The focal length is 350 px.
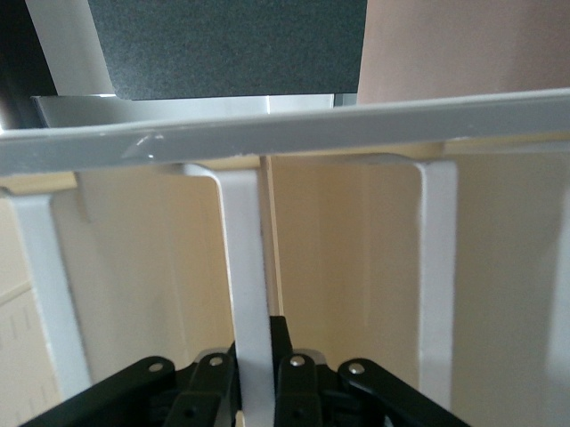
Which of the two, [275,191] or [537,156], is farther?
[275,191]

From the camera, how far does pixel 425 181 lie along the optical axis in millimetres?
117

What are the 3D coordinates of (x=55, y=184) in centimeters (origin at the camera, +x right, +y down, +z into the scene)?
(-7.7, -1.1, 11.3)

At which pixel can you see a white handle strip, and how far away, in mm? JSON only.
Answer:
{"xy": [242, 258], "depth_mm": 112}

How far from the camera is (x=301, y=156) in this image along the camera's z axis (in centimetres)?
10.5

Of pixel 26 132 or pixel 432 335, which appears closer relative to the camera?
pixel 26 132

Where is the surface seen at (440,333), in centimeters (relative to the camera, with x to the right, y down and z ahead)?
(5.8, 4.4, 12.9)

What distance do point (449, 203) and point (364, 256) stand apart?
9.6 cm

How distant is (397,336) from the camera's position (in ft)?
0.561

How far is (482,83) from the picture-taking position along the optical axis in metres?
0.240

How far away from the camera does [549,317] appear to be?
0.161 meters

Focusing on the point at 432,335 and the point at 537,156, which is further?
the point at 537,156

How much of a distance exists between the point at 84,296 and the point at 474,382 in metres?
0.232

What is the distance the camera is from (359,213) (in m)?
0.205

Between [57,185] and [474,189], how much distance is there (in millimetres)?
192

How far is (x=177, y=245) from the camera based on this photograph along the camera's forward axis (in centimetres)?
20.4

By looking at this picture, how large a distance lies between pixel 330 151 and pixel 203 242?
15.7 centimetres

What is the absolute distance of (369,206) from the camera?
19.1 cm
